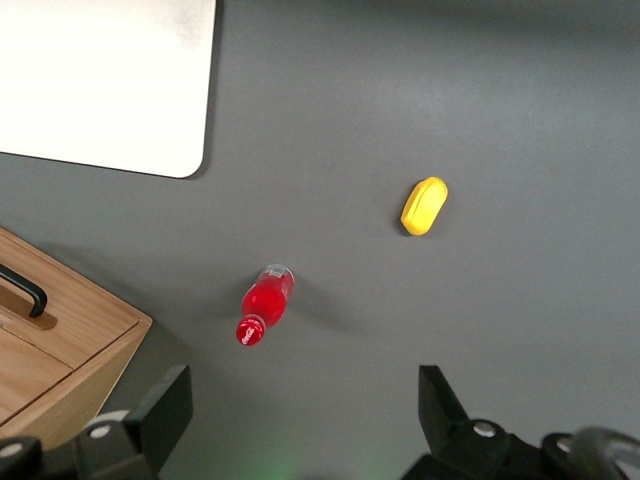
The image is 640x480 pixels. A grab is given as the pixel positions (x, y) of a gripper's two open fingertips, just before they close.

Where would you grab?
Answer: [[233, 313], [274, 331]]

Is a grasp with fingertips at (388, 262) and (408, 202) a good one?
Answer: No

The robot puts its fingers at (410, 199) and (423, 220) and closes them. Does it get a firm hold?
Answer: No

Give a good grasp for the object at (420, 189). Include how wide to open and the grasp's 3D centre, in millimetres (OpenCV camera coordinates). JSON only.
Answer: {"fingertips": [[407, 233], [435, 174]], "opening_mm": 90, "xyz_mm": [134, -50, 536]}

